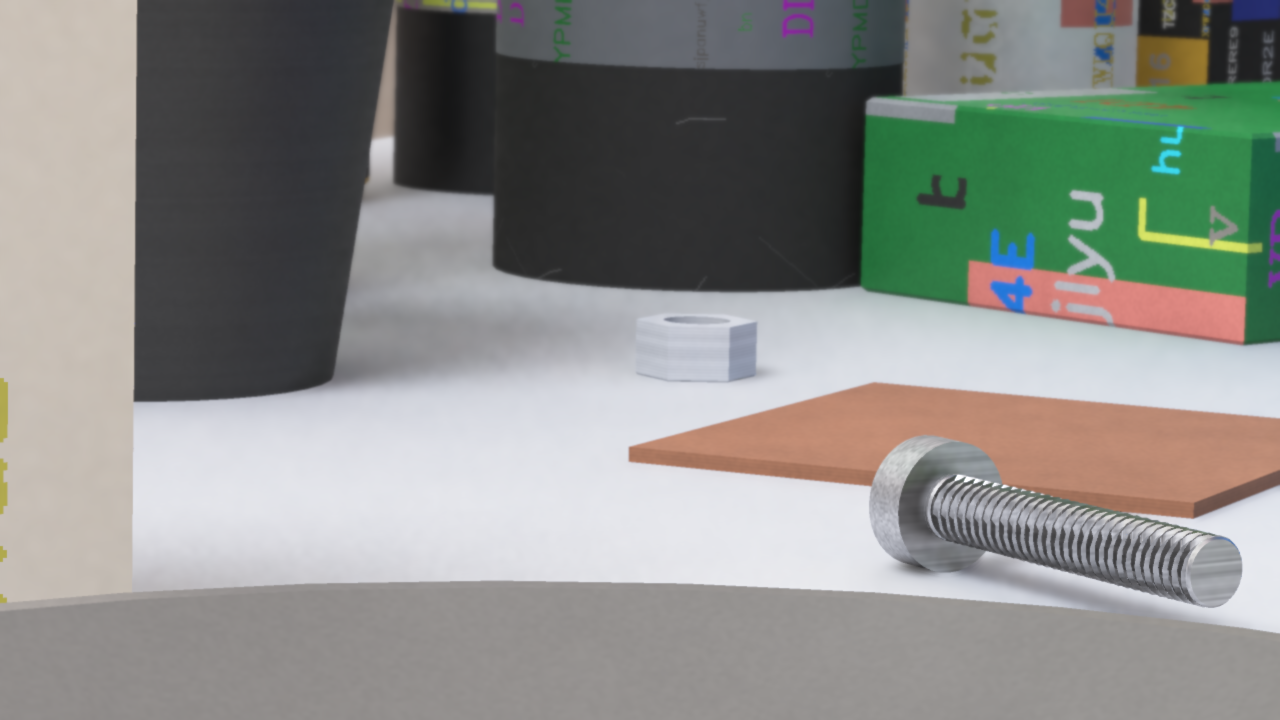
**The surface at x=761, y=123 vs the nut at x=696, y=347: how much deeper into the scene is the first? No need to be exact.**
Around 12 cm

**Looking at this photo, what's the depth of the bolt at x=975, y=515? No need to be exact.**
Around 49 cm

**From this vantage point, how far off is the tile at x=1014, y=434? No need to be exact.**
Around 60 cm

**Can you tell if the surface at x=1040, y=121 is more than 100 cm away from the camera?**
No

